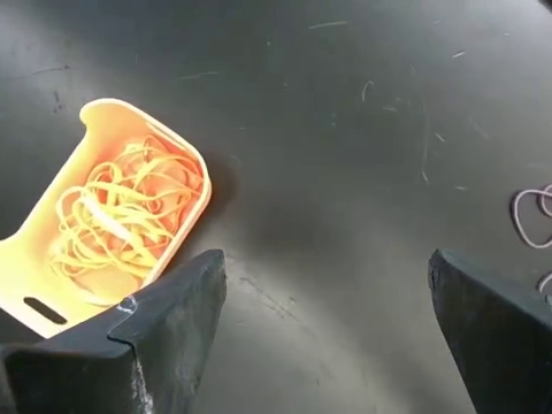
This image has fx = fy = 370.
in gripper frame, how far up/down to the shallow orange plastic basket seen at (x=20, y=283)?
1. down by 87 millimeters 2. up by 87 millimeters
1. down by 87 millimeters

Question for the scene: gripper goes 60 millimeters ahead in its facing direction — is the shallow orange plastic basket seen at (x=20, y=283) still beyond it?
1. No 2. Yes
2. Yes

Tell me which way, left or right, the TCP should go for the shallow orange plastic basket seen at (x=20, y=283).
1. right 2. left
2. left

